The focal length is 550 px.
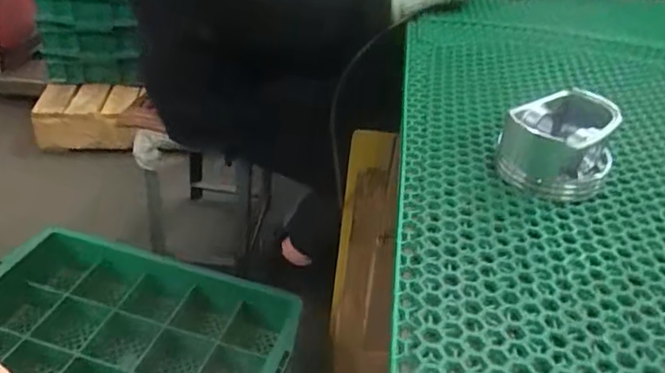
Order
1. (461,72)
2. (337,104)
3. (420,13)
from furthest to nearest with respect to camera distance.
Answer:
1. (337,104)
2. (420,13)
3. (461,72)

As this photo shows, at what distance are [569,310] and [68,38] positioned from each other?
1.504 meters

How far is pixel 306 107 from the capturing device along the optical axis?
2.833 ft

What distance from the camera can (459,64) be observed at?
1.750 ft

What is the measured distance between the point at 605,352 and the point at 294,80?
2.015 feet

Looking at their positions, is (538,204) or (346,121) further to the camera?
(346,121)

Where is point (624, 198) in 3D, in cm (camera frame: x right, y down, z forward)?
(19.7, 0.8, 37.4)

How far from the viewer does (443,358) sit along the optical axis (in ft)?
0.855

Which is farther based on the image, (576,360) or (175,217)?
(175,217)

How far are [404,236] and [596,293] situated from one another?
0.358 ft

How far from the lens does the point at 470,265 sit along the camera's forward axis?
31.3 centimetres

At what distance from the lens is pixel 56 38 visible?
145.7 centimetres

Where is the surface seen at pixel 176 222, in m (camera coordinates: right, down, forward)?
(-0.420, 0.097, 1.495)

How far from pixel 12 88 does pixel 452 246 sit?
1.694 meters

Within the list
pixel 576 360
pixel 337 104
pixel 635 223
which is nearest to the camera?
pixel 576 360

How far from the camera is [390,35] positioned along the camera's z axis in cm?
65.7

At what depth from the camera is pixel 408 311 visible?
28.6 cm

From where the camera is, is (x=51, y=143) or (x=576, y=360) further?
(x=51, y=143)

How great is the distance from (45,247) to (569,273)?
92.0 cm

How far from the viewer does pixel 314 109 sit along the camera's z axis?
0.865 metres

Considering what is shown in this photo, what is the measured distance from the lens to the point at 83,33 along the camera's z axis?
1.454 metres

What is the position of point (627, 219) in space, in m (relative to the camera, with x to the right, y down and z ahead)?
(0.189, 0.021, 0.356)

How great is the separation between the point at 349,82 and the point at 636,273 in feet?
1.737
